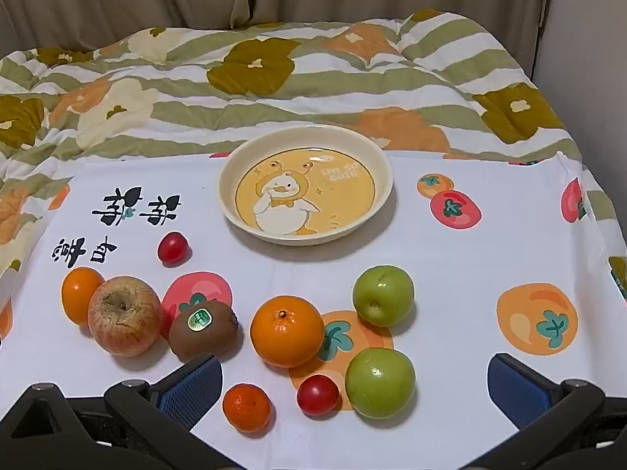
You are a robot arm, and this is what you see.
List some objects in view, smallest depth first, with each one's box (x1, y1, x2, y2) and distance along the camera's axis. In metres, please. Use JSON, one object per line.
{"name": "orange fruit", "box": [222, 384, 272, 433], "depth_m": 0.295}
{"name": "green apple", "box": [345, 348, 416, 419], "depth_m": 0.297}
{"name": "small red fruit", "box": [296, 374, 340, 416], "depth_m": 0.311}
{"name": "red yellow apple", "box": [87, 276, 162, 357], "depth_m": 0.314}
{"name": "orange fruit", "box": [250, 296, 324, 368], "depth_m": 0.322}
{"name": "brown kiwi", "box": [168, 300, 239, 363], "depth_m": 0.332}
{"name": "orange fruit", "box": [61, 267, 104, 325], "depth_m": 0.338}
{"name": "green apple", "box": [352, 265, 414, 327], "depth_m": 0.345}
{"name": "orange fruit", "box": [289, 310, 394, 410], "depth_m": 0.369}
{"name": "small red fruit", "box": [157, 231, 188, 265], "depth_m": 0.407}

